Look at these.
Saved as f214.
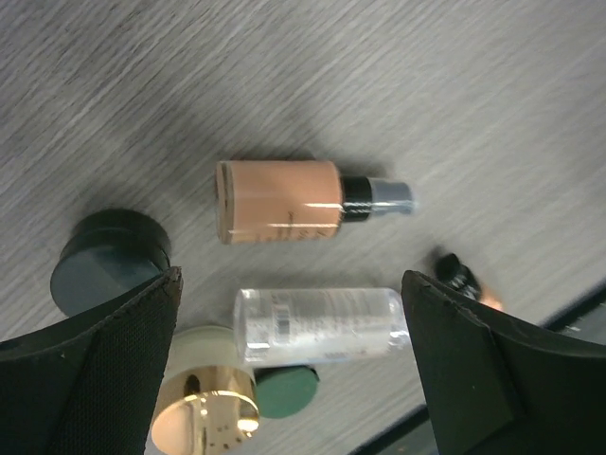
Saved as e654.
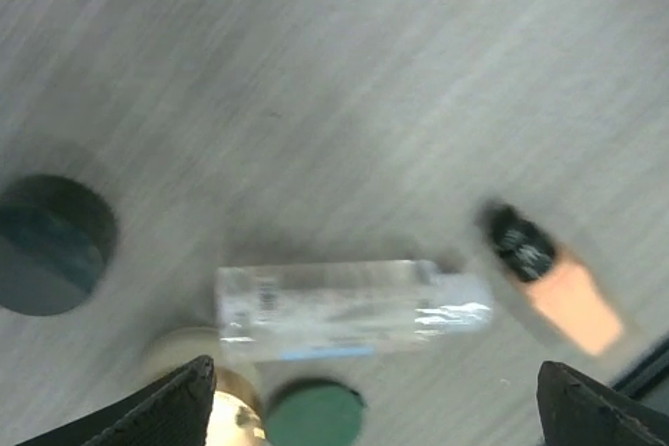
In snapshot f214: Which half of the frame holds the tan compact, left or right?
left
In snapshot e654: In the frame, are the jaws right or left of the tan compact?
left
